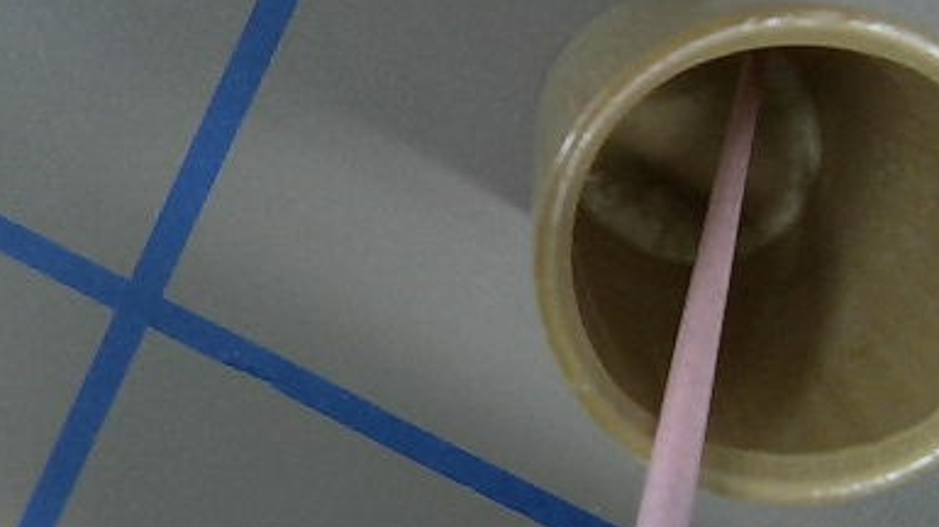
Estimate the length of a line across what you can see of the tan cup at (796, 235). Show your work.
Actual size ≈ 7.9 cm
Endpoints: (792, 501), (801, 6)
Apparent size = √((801 - 792)² + (501 - 6)²) = 495 px
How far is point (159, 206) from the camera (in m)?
0.31
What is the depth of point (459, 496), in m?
0.33
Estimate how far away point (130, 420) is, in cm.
32.6
